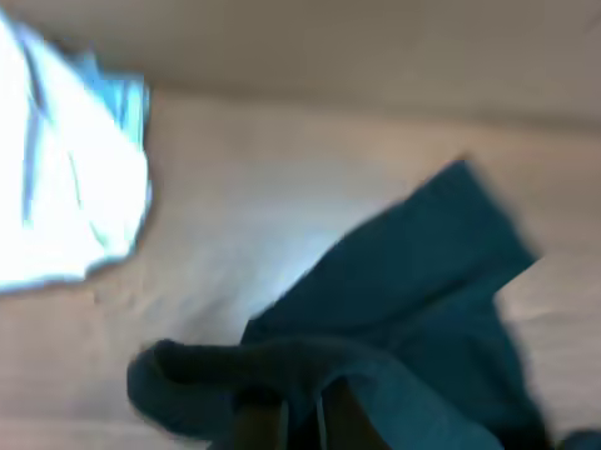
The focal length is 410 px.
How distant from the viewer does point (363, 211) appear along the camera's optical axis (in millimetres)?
494

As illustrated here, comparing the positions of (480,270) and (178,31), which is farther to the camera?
(480,270)

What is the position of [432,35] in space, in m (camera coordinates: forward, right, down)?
(0.388, 0.127, -0.183)

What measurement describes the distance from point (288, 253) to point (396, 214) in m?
0.14

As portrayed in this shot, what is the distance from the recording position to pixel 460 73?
0.45 meters

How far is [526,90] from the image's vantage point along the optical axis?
0.48 m

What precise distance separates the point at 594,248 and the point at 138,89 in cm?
59.2

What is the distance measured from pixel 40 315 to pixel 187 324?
147 mm

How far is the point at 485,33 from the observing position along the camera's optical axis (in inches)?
15.02

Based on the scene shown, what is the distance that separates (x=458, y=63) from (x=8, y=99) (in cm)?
44.0

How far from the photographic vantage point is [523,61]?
423 millimetres

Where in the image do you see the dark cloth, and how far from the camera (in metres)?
[405, 314], 0.442 metres

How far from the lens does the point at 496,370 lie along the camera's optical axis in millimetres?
435

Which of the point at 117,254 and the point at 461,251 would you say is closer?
the point at 117,254

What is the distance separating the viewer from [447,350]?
43.6 centimetres

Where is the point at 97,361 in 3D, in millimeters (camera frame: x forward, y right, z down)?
(410, -205, 138)

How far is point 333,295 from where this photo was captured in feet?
1.45
